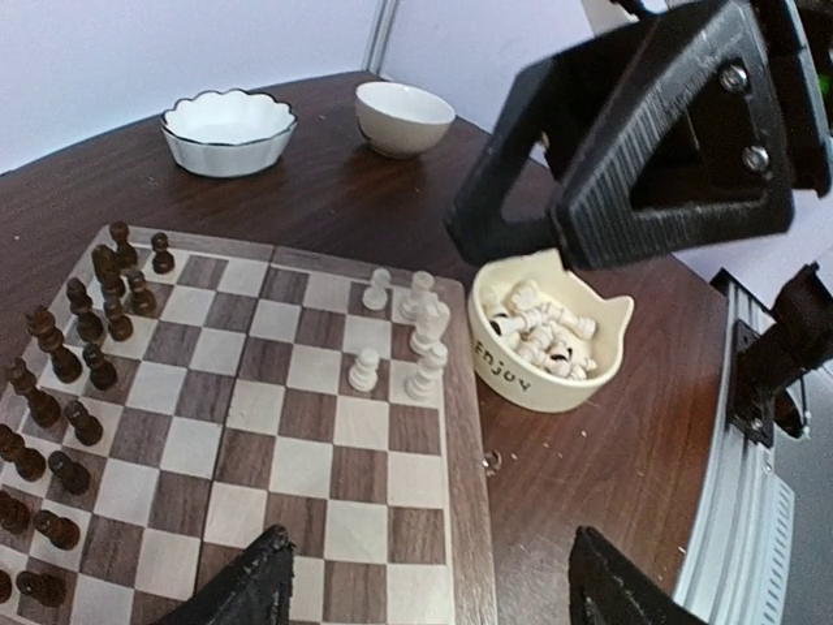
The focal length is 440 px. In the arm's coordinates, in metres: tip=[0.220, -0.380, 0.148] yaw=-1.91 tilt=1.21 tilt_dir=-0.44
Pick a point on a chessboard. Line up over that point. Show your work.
Chessboard: pixel (238, 429)
Where the gripper would land: (366, 605)
Offset right in the picture ≈ -0.075 m
Offset up in the picture ≈ 0.078 m
Picture right, in the arm's axes = (cos(yaw), sin(yaw)) = (cos(-1.91), sin(-1.91)) = (-0.333, -0.943)
Picture up, in the arm's axes = (-sin(yaw), cos(yaw)) = (0.943, -0.333)
Move = offset right × picture right + offset up × picture up = -0.075 × (-0.333, -0.943) + 0.078 × (0.943, -0.333) = (0.099, 0.045) m
New position = tip + move = (0.220, -0.380) + (0.099, 0.045) = (0.319, -0.335) m
Length of the move = √(0.099² + 0.045²) = 0.109 m
Lined up before moving (within 0.02 m)? 0.109 ≥ 0.02, so no
